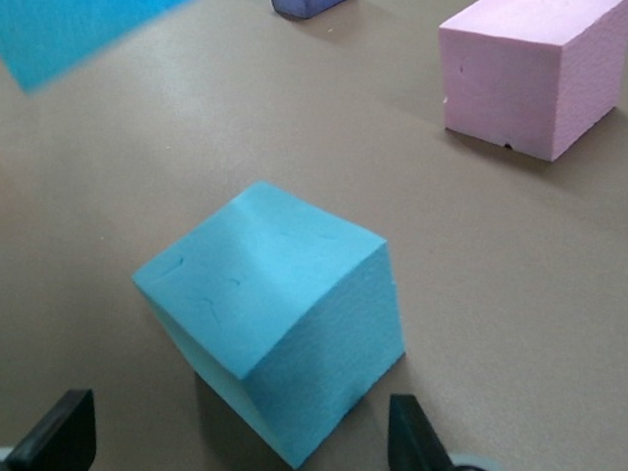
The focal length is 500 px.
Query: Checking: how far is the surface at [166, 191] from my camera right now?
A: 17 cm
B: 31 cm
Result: B
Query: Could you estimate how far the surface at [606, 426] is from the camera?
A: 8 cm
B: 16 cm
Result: B
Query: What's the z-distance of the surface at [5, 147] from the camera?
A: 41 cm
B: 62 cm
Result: A
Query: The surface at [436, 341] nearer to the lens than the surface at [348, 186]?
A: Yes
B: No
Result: A
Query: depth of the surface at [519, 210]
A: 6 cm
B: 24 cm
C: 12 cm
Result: B
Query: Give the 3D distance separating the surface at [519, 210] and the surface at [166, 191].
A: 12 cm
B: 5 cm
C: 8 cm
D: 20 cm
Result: D
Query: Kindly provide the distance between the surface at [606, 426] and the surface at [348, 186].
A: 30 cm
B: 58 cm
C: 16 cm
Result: C
